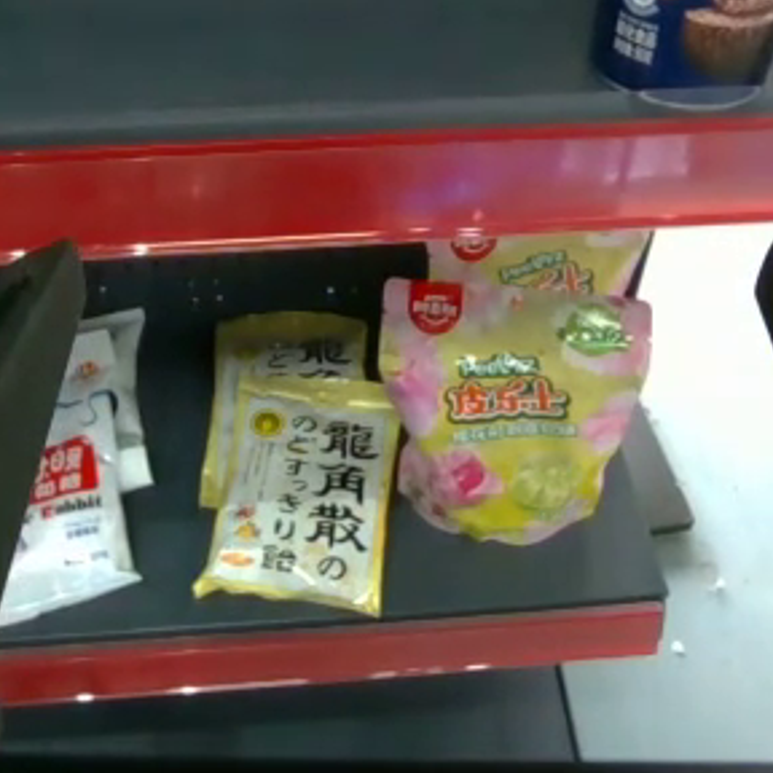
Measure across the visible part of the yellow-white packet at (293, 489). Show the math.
Physical size ~ 12.4 cm
Endpoints: (229, 483), (387, 500)
Size in pixels = sqrt((387 - 229)**2 + (500 - 483)**2) = 159 px
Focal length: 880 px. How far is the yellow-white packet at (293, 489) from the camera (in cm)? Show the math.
Distance from the camera = focal length * physical size / size in pixels = 880 * 12.4 / 159 = 68.6 cm
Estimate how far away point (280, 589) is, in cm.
63.2
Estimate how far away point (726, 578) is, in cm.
120.0
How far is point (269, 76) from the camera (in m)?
0.335
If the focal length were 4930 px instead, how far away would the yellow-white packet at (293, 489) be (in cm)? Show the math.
Distance from the camera = focal length * physical size / size in pixels = 4930 * 12.4 / 159 = 384.5 cm
